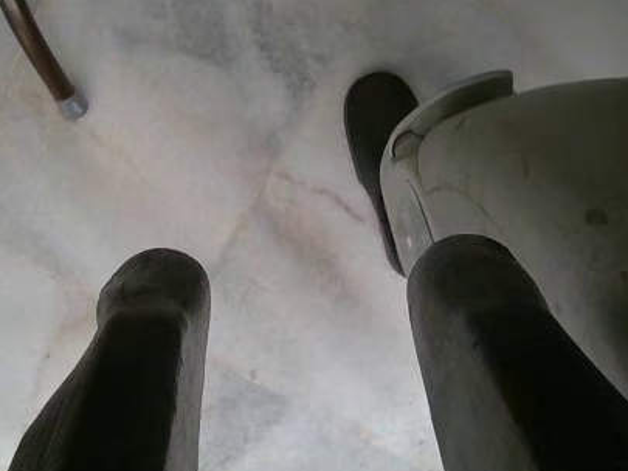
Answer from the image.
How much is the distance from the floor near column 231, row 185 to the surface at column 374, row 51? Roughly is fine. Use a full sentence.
The straight-line distance between the floor near column 231, row 185 and the surface at column 374, row 51 is 178 millimeters.
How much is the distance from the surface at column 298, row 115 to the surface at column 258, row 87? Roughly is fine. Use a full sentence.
The straight-line distance between the surface at column 298, row 115 and the surface at column 258, row 87 is 47 millimeters.
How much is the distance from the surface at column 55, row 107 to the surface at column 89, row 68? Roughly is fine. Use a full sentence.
The straight-line distance between the surface at column 55, row 107 and the surface at column 89, row 68 is 50 millimeters.
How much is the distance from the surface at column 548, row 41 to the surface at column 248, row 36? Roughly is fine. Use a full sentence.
The straight-line distance between the surface at column 548, row 41 and the surface at column 248, row 36 is 265 millimeters.
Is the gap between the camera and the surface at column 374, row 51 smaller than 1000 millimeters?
yes
